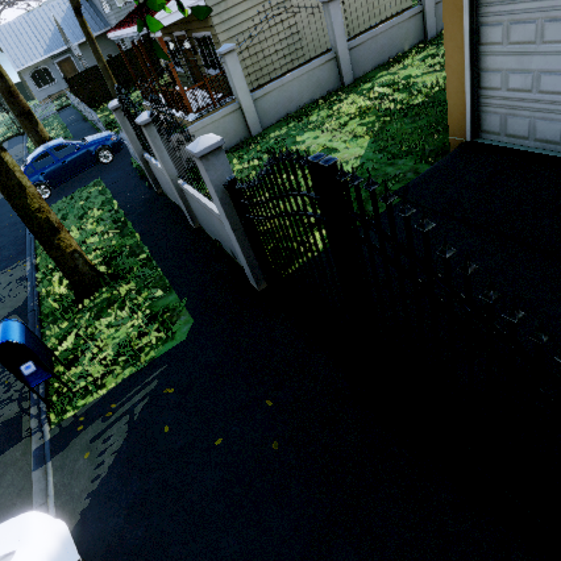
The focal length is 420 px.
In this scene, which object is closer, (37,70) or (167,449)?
(167,449)

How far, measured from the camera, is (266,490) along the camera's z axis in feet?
13.9

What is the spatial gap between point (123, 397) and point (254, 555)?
329cm

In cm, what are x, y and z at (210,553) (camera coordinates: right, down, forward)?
(-70, 273, 391)

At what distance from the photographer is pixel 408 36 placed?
14.4 metres

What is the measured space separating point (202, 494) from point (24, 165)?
16.9 meters

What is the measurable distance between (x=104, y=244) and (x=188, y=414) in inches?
260

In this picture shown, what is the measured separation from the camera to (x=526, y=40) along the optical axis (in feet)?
20.3

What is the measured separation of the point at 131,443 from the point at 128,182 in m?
10.7

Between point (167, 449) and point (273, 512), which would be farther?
point (167, 449)

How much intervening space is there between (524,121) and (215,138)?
4652 mm

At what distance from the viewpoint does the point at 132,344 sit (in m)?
7.04

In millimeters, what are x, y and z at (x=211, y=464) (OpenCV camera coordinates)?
(-816, 2166, 4708)

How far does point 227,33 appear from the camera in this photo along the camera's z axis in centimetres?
1500

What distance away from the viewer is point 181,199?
30.6ft

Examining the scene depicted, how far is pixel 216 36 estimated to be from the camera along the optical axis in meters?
14.9

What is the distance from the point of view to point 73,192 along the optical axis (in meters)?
15.5

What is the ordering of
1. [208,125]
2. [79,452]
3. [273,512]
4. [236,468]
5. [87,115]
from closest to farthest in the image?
1. [273,512]
2. [236,468]
3. [79,452]
4. [208,125]
5. [87,115]

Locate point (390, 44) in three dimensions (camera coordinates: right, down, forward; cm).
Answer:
(340, -729, 1424)

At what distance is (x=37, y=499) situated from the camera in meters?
5.19

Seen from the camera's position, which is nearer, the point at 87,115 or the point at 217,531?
the point at 217,531

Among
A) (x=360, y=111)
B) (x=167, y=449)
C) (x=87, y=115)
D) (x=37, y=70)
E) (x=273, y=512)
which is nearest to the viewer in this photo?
(x=273, y=512)

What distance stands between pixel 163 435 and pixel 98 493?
1.05 m
